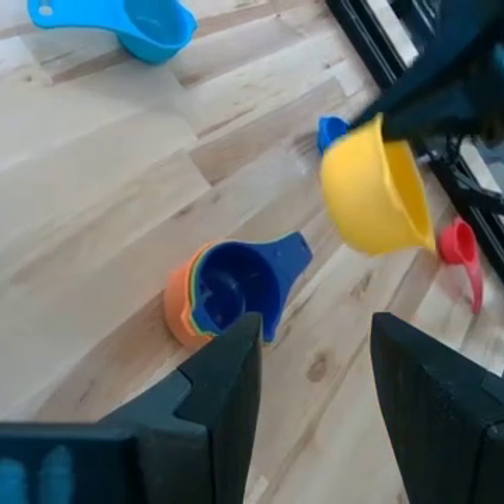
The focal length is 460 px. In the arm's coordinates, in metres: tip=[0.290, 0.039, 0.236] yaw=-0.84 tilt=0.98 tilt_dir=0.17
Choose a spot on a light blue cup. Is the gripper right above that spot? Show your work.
Light blue cup: at (133, 21)
Spot straight below the gripper: (57, 415)
Offset right in the image ≈ -0.008 m (measured parallel to the ground, though from here the point appears right of the landing spot)
Offset up in the image ≈ 0.320 m
Image right, in the arm's axes = (cos(yaw), sin(yaw)) = (cos(-0.84), sin(-0.84)) = (0.667, -0.745)
Image up, in the arm's axes = (-sin(yaw), cos(yaw)) = (0.745, 0.667)
Move = offset right × image right + offset up × image up = -0.008 × (0.667, -0.745) + 0.320 × (0.745, 0.667) = (0.233, 0.219) m
Goal = tip + move = (0.290, 0.039) + (0.233, 0.219) = (0.523, 0.258) m
Length of the move = √(0.233² + 0.219²) = 0.320 m
Lined up (within 0.02 m)? 0.320 ≥ 0.02, so no
